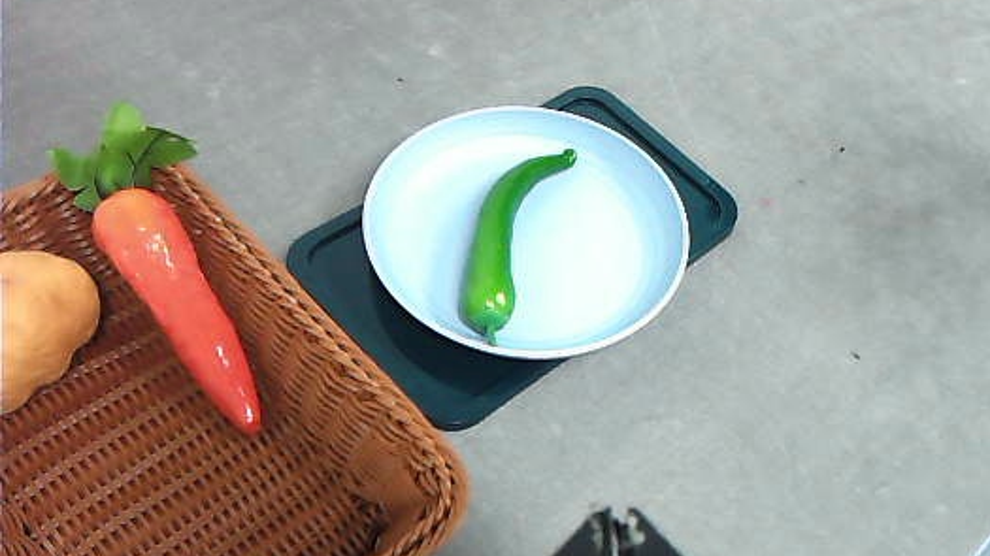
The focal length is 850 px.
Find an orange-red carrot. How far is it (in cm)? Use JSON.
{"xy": [180, 296], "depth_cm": 43.6}
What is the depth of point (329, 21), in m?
0.634
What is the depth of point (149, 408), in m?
0.444
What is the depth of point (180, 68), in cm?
58.7
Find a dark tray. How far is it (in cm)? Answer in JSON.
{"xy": [378, 317], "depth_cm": 50.6}
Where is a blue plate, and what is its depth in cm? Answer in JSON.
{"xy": [615, 268], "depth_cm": 55.2}
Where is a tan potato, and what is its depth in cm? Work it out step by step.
Location: (38, 321)
Endpoints: (50, 255), (50, 383)
Apparent size = 383 - 255 = 128 px
Physical size: about 6.3 cm
Distance from the camera = focal length * physical size / apparent size = 850 * 6.3 / 128 = 41.8 cm
